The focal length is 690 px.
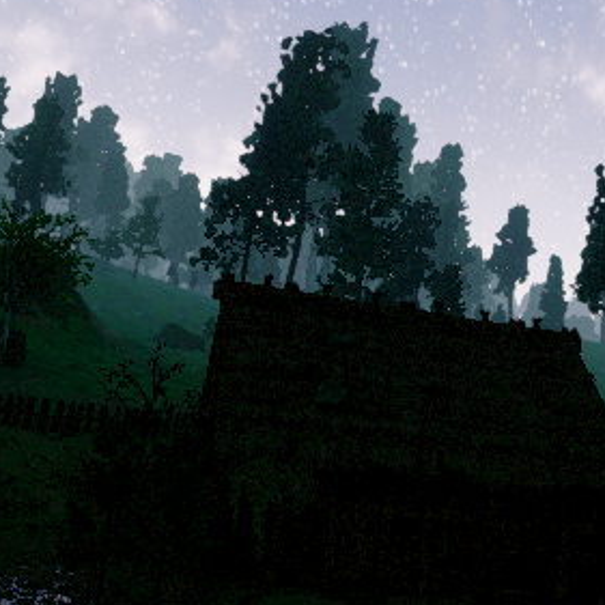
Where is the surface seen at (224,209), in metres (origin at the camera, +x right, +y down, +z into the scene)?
(-7.89, -10.15, 71.90)

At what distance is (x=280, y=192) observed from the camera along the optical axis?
71.1 metres

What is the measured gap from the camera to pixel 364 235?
238 ft

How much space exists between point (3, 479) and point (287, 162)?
51856 mm

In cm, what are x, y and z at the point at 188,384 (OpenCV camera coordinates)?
(-968, 660, 6166)

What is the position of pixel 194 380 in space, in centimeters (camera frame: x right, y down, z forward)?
(-946, 647, 6390)

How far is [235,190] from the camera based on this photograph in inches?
2738

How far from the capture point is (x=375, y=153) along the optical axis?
75182 millimetres

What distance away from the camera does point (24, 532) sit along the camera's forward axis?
20302 mm

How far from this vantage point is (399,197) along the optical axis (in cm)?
7757

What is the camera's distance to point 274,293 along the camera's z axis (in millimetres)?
22322

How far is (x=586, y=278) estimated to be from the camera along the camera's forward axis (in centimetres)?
6652

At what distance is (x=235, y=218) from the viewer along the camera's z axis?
7538 cm
